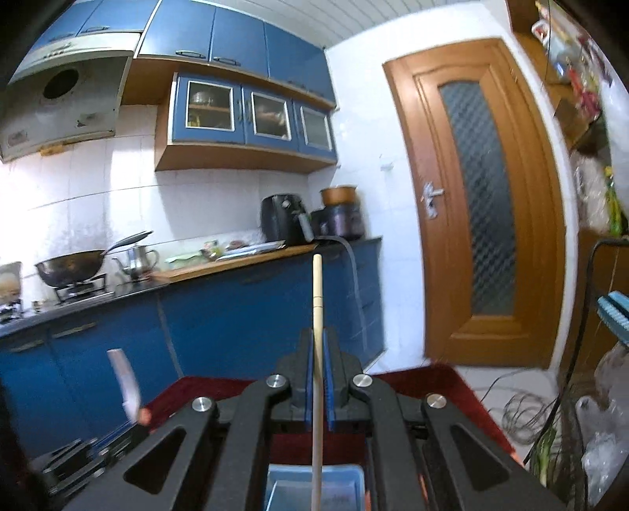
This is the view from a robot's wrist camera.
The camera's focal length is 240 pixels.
Estimate the camera's range to point column 293, row 157.
Options: 597 cm | 273 cm | 125 cm
-> 125 cm
what's the gap in depth from point column 374, row 404 to point column 215, row 120
Options: 47 cm | 80 cm
-> 80 cm
What's the z-distance of point column 387, row 305 from the camera?
Options: 151 cm | 241 cm
-> 151 cm
What's the camera depth reading for point column 287, row 420?
Options: 7 cm | 11 cm | 4 cm
-> 7 cm
How much distance separates the camera from point column 410, row 344?
Options: 298 cm | 145 cm | 70 cm
-> 145 cm
Depth of point column 513, row 277 from the viewer?
Options: 93 cm | 143 cm
-> 93 cm
